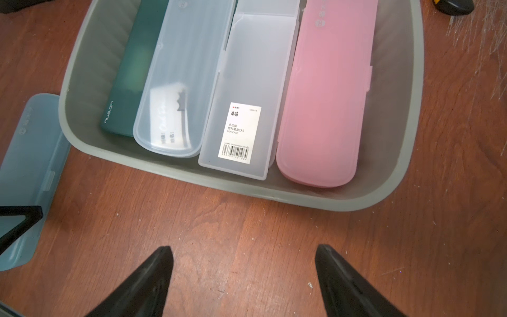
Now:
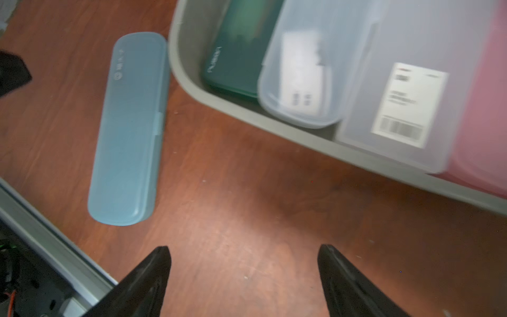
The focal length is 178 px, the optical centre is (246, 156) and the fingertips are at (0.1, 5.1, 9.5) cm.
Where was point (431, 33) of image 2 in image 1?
[253, 77]
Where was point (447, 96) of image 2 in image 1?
[263, 123]
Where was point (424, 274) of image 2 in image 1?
[292, 256]
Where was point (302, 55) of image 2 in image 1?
[165, 104]
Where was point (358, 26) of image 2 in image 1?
[208, 75]
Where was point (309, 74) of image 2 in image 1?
[171, 118]
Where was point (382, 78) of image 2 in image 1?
[224, 114]
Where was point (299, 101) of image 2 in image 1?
[166, 140]
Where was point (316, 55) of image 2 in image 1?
[177, 103]
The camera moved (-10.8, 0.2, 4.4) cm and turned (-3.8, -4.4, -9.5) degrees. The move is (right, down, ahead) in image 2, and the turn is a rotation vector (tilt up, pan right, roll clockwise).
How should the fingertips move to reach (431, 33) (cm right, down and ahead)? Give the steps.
In image 1: (253, 77)
Lens distortion: small
With the camera's turn undone = (253, 77) rotated by (3.8, 4.4, 9.5) degrees = (282, 65)
Disparity in x = 282 - 431 = -149 px
Pixels from centre = 282 - 246 = 36 px
Depth = (focal length · move right - pixels from centre · move ahead) / disparity = (178 · (-10.8) - 36 · 4.4) / (-149) = (-1922.4 - 158.4) / (-149) = -2080.8 / (-149) = 14.0 cm
Right of the camera ≈ 14.6 cm
Down from the camera ≈ -9.1 cm
From the fingertips = (right, down, depth) - fingertips = (14.6, -9.1, 14.0) - (0.1, 5.1, 9.5) = (14.5, -14.2, 4.5) cm
Would the fingertips close on that exact spot? no
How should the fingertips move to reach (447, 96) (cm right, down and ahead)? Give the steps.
In image 1: (263, 123)
Lens distortion: small
With the camera's turn undone = (263, 123) rotated by (3.8, 4.4, 9.5) degrees = (284, 115)
Disparity in x = 284 - 447 = -163 px
Pixels from centre = 284 - 246 = 38 px
Depth = (focal length · move right - pixels from centre · move ahead) / disparity = (178 · (-10.8) - 38 · 4.4) / (-163) = (-1922.4 - 167.2) / (-163) = -2089.6 / (-163) = 12.8 cm
Right of the camera ≈ 14.5 cm
Down from the camera ≈ -4.0 cm
From the fingertips = (right, down, depth) - fingertips = (14.5, -4.0, 12.8) - (0.1, 5.1, 9.5) = (14.4, -9.1, 3.3) cm
Would the fingertips close on that exact spot? no
